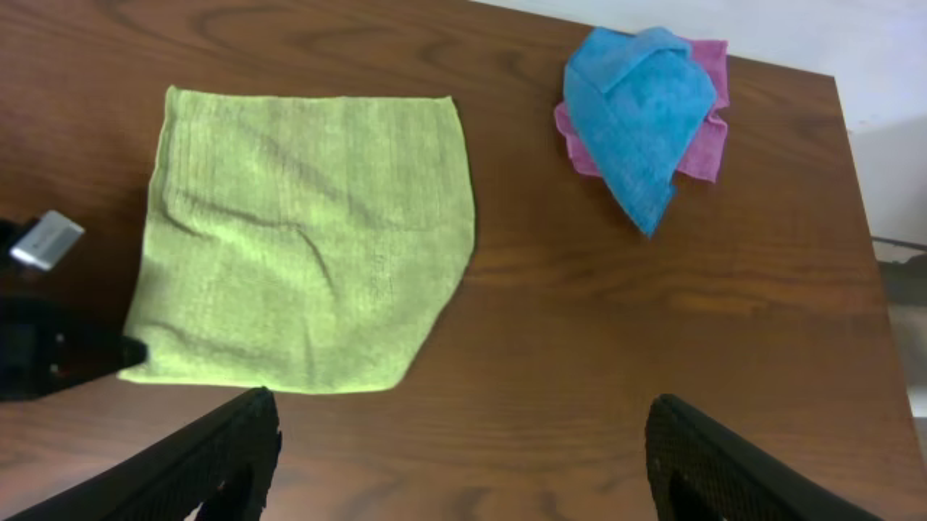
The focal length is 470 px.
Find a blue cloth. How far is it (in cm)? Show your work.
Location: (639, 91)
Edges: (566, 93), (686, 146)
Size in the image = √((686 − 566)² + (146 − 93)²) = 131 px
Physical size ≈ 14.4 cm
Distance from the camera = focal length × physical size ÷ size in the image = 470 × 14.4 ÷ 131 = 51.7 cm
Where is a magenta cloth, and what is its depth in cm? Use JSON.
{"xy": [700, 165], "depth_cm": 53.6}
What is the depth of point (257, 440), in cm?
9.6
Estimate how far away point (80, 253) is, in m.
0.402
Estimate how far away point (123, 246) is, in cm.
41.0
